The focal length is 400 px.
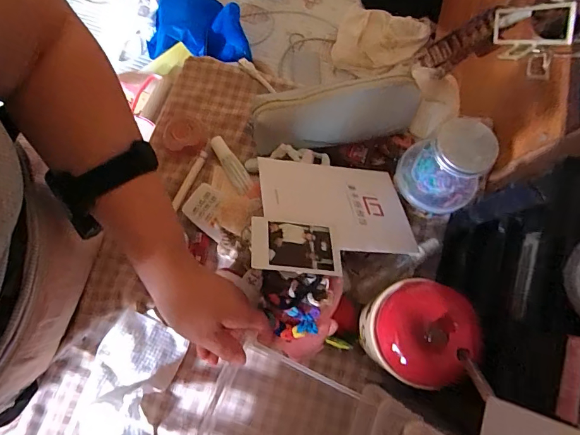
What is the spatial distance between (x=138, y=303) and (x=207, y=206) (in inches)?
5.21

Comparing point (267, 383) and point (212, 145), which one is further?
point (212, 145)

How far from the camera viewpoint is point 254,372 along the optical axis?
0.443m

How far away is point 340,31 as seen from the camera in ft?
2.972

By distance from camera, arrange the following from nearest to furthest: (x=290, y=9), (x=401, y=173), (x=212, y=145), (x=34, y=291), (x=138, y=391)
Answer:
1. (x=34, y=291)
2. (x=138, y=391)
3. (x=401, y=173)
4. (x=212, y=145)
5. (x=290, y=9)

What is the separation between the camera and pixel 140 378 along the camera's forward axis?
42.1cm

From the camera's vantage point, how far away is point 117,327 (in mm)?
428

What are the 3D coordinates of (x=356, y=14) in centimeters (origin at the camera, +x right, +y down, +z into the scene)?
(15.6, -48.9, 92.6)

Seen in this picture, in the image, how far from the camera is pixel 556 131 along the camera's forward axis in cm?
42.9

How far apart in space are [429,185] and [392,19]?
0.645 metres

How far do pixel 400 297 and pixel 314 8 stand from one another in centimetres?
86.3

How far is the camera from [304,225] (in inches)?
15.22

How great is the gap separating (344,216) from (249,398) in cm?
21.6

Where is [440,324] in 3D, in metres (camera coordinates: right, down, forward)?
(0.109, 0.077, 0.308)

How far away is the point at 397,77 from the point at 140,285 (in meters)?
0.382

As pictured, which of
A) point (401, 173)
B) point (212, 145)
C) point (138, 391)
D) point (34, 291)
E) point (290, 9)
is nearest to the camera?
point (34, 291)

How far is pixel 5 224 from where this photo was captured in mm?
213

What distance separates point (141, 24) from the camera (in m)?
0.873

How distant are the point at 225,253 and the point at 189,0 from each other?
29.76 inches

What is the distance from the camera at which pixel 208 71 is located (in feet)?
1.761

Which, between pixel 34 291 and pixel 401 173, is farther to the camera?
pixel 401 173

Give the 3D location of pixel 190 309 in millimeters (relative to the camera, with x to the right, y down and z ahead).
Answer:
(-83, 75, 327)

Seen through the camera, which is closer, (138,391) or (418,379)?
(418,379)
